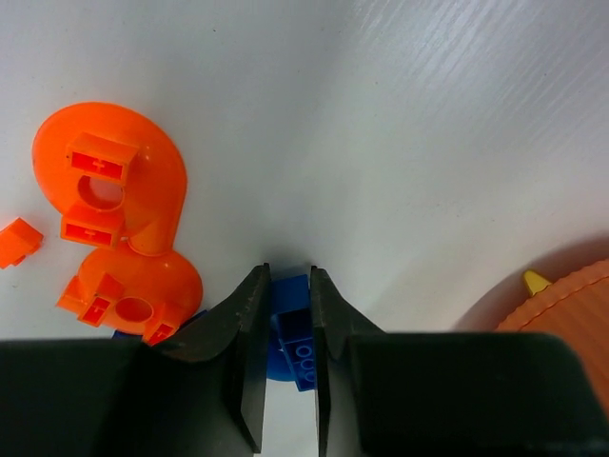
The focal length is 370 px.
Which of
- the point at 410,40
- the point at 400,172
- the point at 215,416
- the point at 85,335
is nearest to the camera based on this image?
the point at 215,416

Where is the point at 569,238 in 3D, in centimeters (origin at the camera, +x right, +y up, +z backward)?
(11.3, -0.4, -16.0)

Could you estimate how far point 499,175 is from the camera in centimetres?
13.9

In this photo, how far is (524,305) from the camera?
0.16m

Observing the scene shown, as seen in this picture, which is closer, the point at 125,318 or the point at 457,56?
the point at 457,56

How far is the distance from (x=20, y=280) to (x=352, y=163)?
13.3cm

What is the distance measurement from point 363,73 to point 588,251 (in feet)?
0.44

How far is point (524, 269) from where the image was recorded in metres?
0.17

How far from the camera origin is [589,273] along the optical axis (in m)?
0.14

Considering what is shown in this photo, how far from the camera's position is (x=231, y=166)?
0.413ft

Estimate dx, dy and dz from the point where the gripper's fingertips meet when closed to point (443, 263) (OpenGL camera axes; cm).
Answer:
(6.5, 0.4, -1.1)

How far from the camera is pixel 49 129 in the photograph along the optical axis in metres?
0.11

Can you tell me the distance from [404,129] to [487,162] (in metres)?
0.04

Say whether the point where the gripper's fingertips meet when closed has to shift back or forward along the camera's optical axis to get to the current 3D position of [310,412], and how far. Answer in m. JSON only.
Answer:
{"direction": "forward", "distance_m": 0.060}

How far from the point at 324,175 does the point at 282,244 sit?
3.2 cm

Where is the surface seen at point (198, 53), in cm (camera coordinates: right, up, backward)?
(-3.2, 5.0, -10.7)

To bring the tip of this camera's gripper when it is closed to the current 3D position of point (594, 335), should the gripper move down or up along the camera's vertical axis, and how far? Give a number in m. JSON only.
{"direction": "down", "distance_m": 0.018}

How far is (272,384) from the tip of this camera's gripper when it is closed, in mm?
76

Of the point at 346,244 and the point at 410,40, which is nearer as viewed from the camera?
the point at 410,40

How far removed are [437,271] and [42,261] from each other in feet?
0.52

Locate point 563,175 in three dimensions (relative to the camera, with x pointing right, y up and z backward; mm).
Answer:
(98, 20, -142)

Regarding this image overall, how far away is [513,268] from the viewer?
0.543 feet

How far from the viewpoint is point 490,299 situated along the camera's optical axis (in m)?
0.17

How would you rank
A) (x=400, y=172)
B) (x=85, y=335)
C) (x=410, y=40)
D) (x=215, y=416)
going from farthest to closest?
1. (x=85, y=335)
2. (x=400, y=172)
3. (x=410, y=40)
4. (x=215, y=416)

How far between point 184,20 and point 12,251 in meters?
0.10

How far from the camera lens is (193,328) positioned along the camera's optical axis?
0.09m
